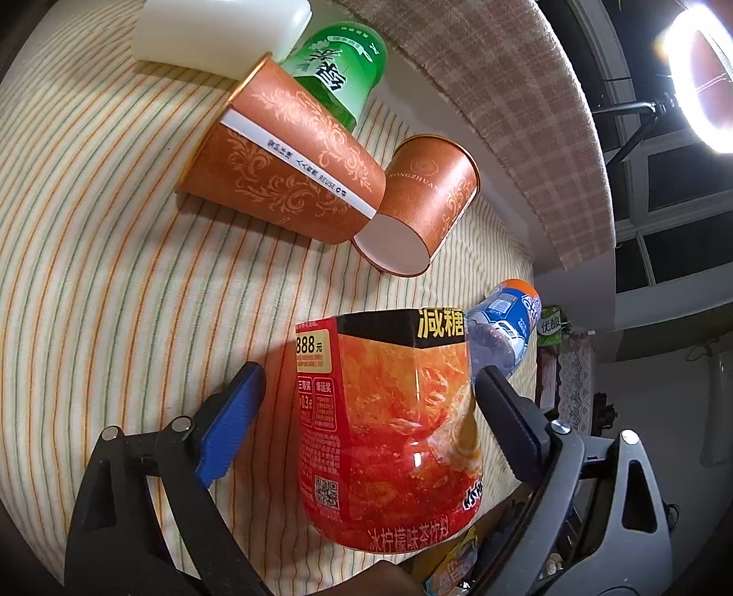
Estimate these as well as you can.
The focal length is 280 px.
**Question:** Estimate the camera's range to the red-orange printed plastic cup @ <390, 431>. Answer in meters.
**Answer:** 0.084m or so.

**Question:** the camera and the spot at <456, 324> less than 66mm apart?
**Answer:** Nope

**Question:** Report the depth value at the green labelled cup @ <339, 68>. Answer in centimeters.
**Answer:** I'd estimate 11.8cm.

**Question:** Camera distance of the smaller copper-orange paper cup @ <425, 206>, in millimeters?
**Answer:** I'd say 151mm.

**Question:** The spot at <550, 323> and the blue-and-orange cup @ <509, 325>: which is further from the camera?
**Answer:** Farther: the spot at <550, 323>

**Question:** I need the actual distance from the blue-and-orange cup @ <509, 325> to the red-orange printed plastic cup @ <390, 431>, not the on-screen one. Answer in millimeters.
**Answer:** It comes to 150mm.

